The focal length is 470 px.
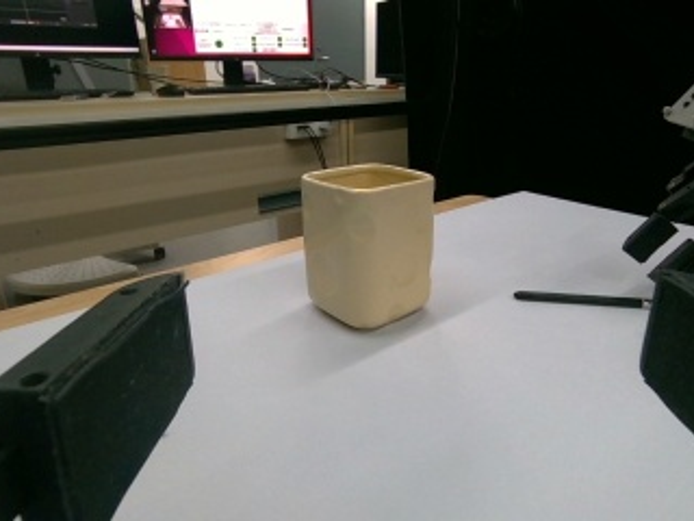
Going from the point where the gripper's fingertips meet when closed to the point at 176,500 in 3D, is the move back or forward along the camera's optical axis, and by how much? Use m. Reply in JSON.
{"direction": "forward", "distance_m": 0.108}

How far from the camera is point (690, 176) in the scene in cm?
37.2

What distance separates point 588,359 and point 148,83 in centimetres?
189.2

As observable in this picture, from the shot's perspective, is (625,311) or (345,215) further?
(625,311)

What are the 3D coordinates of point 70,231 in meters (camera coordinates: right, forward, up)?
(-0.777, 1.348, 0.083)

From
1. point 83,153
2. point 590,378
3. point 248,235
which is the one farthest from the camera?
point 248,235

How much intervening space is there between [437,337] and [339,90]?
1.560m

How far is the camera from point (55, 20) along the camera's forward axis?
1.489 meters

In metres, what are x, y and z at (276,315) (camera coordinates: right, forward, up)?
(-0.057, 0.386, -0.045)

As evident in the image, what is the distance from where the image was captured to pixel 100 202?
4.481ft

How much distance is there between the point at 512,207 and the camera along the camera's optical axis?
0.666 metres

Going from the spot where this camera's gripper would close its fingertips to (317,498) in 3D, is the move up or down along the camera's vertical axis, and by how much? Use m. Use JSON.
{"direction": "down", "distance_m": 0.103}

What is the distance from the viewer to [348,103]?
148.7cm

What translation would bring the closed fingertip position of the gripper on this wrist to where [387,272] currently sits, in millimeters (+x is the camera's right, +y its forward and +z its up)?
(15, 227, -1)

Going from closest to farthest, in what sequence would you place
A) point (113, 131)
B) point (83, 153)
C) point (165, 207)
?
1. point (113, 131)
2. point (83, 153)
3. point (165, 207)

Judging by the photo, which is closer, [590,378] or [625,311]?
[590,378]

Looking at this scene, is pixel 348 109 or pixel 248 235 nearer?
pixel 348 109

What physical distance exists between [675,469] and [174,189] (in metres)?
1.473

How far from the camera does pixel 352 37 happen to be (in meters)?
3.181

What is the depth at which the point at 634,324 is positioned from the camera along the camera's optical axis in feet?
1.153

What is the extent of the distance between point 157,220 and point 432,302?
1.279 m

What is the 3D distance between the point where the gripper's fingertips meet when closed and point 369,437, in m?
0.166

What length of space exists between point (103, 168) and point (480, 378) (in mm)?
1337

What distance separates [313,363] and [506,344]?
0.455 ft

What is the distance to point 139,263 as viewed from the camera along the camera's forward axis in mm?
2109

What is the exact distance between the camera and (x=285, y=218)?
227.0 cm

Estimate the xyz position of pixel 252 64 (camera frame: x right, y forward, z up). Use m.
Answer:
(-0.383, 1.931, 0.802)
